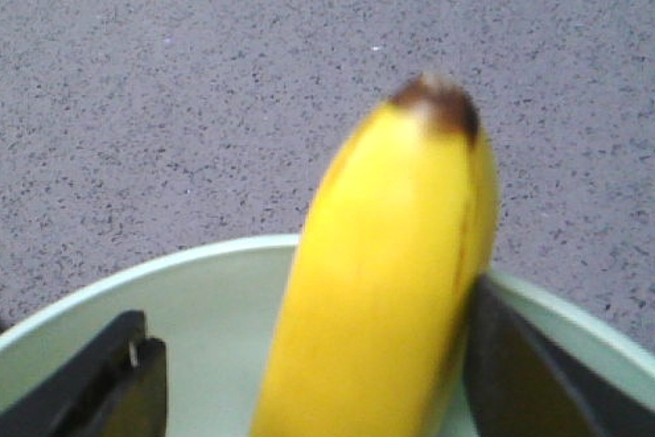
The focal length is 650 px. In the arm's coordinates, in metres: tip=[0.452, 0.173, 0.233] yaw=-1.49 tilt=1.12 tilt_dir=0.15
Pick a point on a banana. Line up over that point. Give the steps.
Banana: pixel (395, 248)
Where the gripper would land: (317, 359)
Offset right in the picture ~ 0.016 m
Offset up in the picture ~ 0.012 m
Picture right, in the arm's axes = (cos(yaw), sin(yaw)) = (cos(-1.49), sin(-1.49)) = (0.081, -0.997)
Picture up, in the arm's axes = (-sin(yaw), cos(yaw)) = (0.997, 0.081)
Move = offset right * picture right + offset up * picture up = 0.016 * (0.081, -0.997) + 0.012 * (0.997, 0.081) = (0.013, -0.015) m
Target = tip + move = (0.452, 0.173) + (0.013, -0.015) = (0.465, 0.158) m
Length of the move = sqrt(0.013**2 + (-0.015)**2) = 0.01985 m
Lined up before moving (within 0.02 m)? 0.01985 < 0.02, so yes
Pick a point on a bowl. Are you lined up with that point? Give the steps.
Bowl: pixel (210, 299)
Where the gripper would land: (317, 359)
Offset right in the picture ~ -0.029 m
Offset up in the picture ~ 0.029 m
Picture right, in the arm's axes = (cos(yaw), sin(yaw)) = (cos(-1.49), sin(-1.49)) = (0.081, -0.997)
Picture up, in the arm's axes = (-sin(yaw), cos(yaw)) = (0.997, 0.081)
Move = offset right * picture right + offset up * picture up = -0.029 * (0.081, -0.997) + 0.029 * (0.997, 0.081) = (0.027, 0.031) m
Target = tip + move = (0.452, 0.173) + (0.027, 0.031) = (0.479, 0.204) m
Length of the move = sqrt(0.027**2 + 0.031**2) = 0.041 m
Lined up (within 0.02 m)? 0.041 >= 0.02, so no
